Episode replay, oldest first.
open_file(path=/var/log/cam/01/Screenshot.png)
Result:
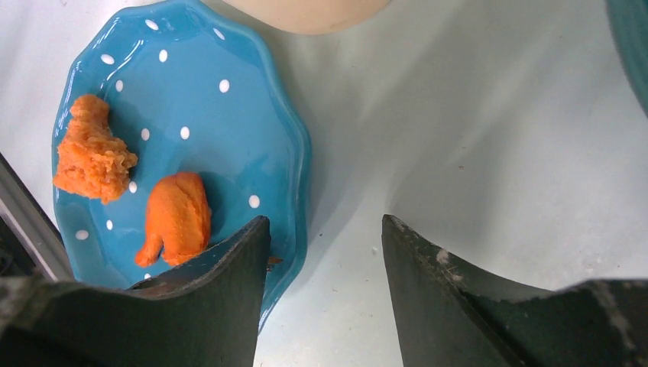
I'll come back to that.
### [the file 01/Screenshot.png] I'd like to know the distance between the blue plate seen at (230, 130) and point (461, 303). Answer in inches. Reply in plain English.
Looks like 5.9 in.

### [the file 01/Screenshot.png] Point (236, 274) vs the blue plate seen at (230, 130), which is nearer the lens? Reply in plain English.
Point (236, 274) sits closer.

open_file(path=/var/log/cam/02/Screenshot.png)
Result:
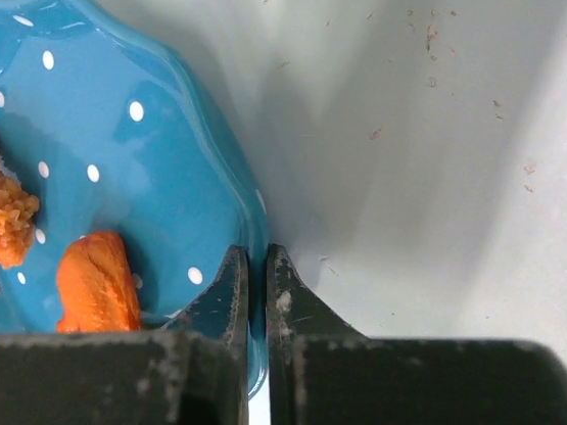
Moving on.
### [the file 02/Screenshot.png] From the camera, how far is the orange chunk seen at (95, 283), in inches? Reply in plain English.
Roughly 6.4 in from the viewpoint.

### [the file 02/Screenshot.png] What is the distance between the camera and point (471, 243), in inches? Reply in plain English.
Estimated at 4.9 in.

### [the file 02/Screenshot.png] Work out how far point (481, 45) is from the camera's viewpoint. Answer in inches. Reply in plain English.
Roughly 4.3 in from the viewpoint.

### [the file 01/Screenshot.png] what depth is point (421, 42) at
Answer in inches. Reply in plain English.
It's about 5.6 in away.

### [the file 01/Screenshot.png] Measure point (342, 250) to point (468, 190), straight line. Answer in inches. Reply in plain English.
About 2.5 in, straight-line.

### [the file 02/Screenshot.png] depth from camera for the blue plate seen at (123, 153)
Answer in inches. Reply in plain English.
Around 6.7 in.

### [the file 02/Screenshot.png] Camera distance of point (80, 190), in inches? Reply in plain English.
About 7.4 in.

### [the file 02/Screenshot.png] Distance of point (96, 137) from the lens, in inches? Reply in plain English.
Around 6.9 in.

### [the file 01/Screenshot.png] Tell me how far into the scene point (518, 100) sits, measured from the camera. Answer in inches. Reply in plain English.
Estimated at 5.0 in.

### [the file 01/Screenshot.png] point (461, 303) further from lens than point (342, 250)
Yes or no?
no

